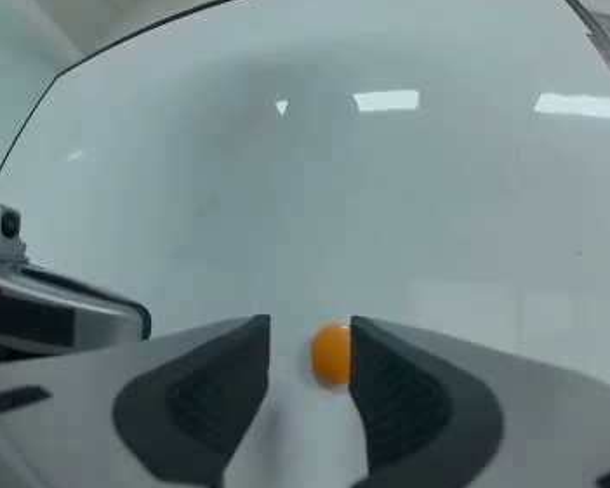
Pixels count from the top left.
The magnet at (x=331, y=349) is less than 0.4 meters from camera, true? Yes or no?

Yes

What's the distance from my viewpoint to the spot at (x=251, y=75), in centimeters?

24.2 centimeters

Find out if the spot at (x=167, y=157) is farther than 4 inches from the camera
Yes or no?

Yes

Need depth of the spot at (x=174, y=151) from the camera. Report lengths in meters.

0.240 meters

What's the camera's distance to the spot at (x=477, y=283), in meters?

0.143 meters

